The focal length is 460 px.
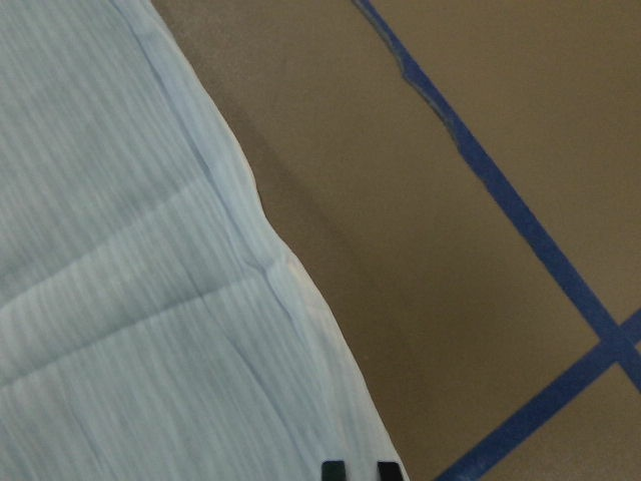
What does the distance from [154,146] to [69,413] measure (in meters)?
0.10

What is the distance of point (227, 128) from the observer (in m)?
0.19

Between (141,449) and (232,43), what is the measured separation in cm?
16.6

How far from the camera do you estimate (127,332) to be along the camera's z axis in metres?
0.17

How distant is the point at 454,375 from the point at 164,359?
0.11 m

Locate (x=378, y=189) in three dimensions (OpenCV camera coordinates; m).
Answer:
(0.024, -0.021, 0.193)

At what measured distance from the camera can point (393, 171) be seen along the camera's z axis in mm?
195

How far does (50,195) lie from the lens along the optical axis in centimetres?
18.1

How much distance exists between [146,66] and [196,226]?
0.07 metres

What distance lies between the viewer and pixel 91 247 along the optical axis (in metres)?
0.18

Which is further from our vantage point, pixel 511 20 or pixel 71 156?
pixel 511 20

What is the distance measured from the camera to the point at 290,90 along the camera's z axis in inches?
7.80

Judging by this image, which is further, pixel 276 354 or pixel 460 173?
pixel 460 173

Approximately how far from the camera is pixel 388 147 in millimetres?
197

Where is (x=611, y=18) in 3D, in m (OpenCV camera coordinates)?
(0.136, -0.103, 0.216)

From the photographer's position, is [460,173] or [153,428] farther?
[460,173]

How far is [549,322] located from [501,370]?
0.094ft

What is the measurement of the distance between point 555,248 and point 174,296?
156 millimetres

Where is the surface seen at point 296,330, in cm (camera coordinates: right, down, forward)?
(-0.9, 3.4, 17.4)

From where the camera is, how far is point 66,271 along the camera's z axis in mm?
176

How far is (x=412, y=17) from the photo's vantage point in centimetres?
20.8
